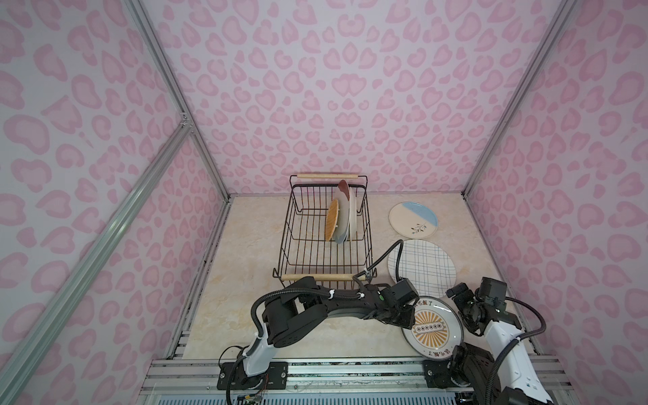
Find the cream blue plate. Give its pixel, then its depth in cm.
(410, 220), 112.2 cm
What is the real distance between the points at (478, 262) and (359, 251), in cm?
47.3
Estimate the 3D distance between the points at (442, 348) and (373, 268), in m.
0.349
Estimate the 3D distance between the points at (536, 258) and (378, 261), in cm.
57.3
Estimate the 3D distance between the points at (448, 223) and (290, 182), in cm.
71.3
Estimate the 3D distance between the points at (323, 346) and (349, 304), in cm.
34.3
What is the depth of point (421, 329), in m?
0.831
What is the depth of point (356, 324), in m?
0.844
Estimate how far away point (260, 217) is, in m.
1.148
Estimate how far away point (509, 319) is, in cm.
58.7
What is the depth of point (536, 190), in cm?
86.0
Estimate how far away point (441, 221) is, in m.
1.122
